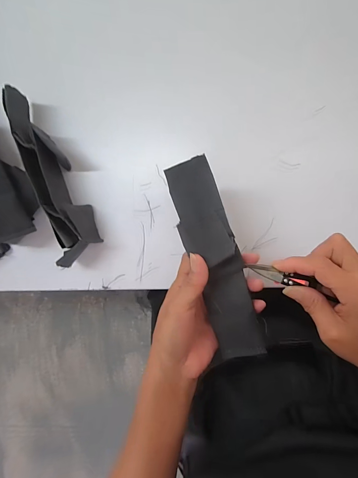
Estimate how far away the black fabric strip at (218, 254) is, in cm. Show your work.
Opposite edges: (182, 162), (248, 357)
True size ~ 19.3 cm
Size in the image = sqrt((248 - 182)**2 + (357 - 162)**2) = 206 px
Focal length ~ 280 px
Depth = focal length * true size / size in the image = 280 * 19.3 / 206 = 26.2 cm
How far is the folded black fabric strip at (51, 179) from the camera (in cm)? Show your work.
Opposite edges: (7, 84), (69, 267)
True size ~ 22.8 cm
Size in the image = sqrt((69 - 7)**2 + (267 - 84)**2) = 193 px
Depth = focal length * true size / size in the image = 280 * 22.8 / 193 = 33.1 cm
